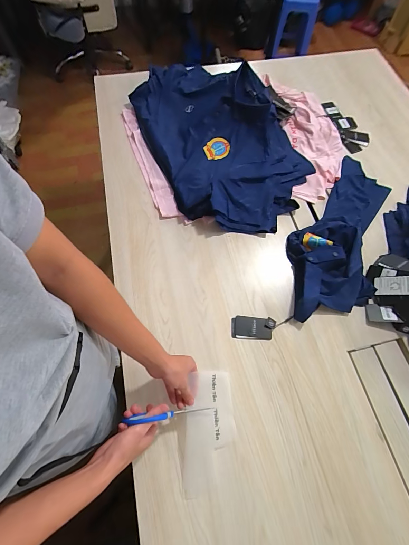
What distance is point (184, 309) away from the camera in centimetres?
65.2

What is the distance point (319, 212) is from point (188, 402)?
632 millimetres

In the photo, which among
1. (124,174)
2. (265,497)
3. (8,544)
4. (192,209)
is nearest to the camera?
(8,544)

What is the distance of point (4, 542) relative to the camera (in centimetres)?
30.5

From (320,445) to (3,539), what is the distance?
1.748 feet

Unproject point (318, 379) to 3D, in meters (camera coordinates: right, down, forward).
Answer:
(0.256, 0.241, 0.593)

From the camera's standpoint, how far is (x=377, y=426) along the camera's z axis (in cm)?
56.8

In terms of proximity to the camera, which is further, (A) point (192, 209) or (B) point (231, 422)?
(A) point (192, 209)

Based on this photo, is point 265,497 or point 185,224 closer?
point 265,497

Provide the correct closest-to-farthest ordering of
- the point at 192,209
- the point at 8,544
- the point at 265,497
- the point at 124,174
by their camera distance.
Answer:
the point at 8,544 < the point at 265,497 < the point at 192,209 < the point at 124,174

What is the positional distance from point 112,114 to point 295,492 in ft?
3.879

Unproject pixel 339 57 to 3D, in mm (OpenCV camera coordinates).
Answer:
(555, -882, 1084)

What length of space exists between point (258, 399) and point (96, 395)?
33.9 centimetres

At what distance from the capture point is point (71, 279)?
36.4cm

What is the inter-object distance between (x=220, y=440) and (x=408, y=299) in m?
0.536

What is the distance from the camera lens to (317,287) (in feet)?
2.080

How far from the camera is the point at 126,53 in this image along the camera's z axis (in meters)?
2.058

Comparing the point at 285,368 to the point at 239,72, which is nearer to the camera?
the point at 285,368

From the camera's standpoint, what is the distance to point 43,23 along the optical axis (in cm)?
171.1

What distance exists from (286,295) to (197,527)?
20.01 inches

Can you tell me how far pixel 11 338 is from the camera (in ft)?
0.848

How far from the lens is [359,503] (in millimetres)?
510

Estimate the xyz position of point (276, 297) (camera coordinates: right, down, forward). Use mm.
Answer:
(182, 64, 672)
